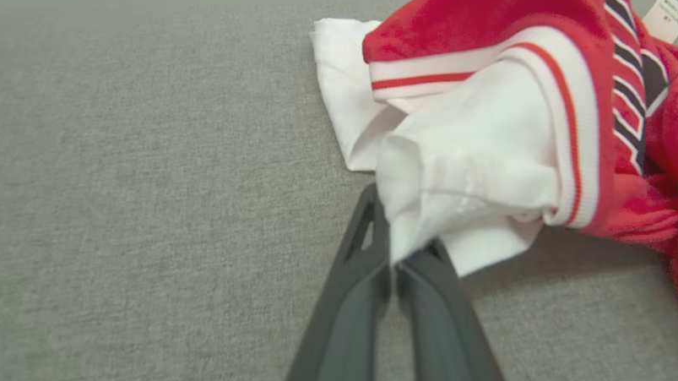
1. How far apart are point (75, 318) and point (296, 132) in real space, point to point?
114 mm
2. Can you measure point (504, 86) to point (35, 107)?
240 mm
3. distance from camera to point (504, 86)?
107 mm
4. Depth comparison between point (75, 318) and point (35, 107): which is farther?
point (35, 107)
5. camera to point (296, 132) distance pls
210 mm
